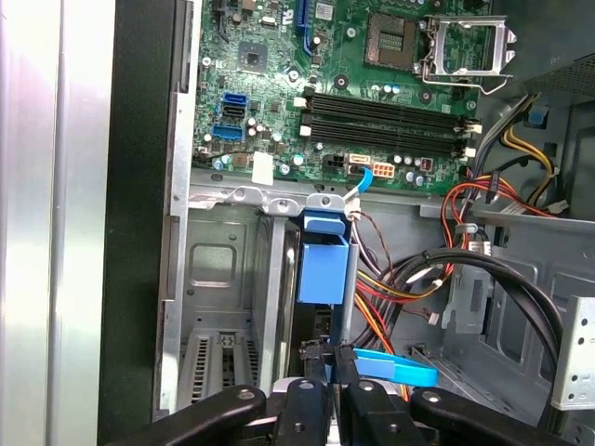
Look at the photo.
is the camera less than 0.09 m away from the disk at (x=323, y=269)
No.
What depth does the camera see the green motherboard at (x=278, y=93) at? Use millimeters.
That's 288 mm.
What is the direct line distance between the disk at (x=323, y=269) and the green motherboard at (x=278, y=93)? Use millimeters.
Just about 179 mm.
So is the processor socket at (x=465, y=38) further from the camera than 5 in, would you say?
Yes.
